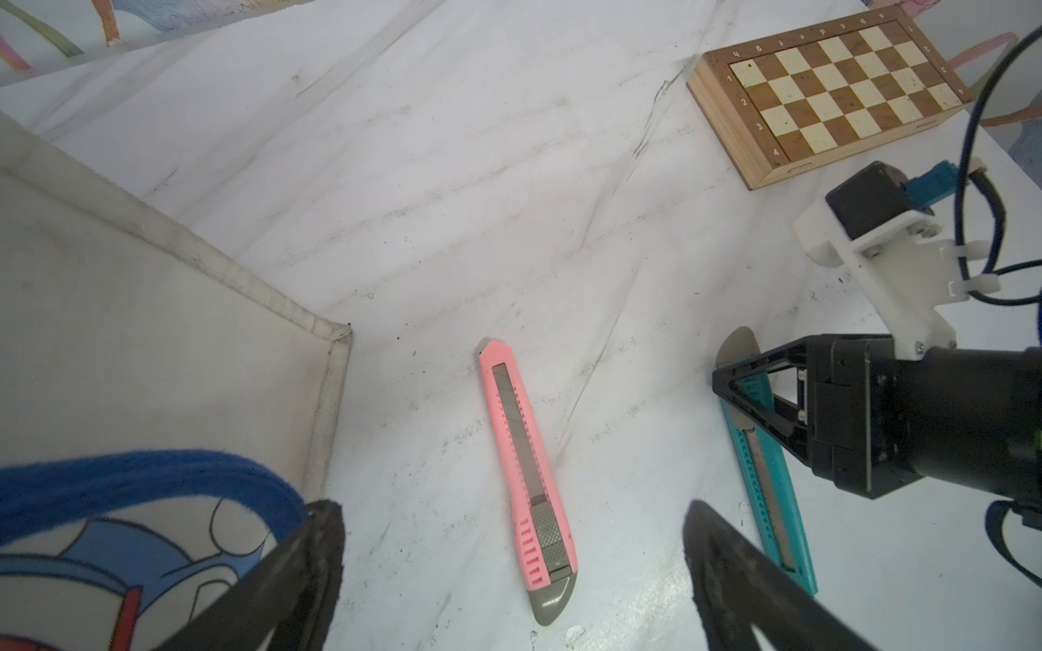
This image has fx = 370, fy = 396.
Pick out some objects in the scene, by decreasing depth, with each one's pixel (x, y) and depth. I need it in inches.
- wooden chess board: [782, 106], 12.4 in
- pink utility knife: [545, 544], 8.6 in

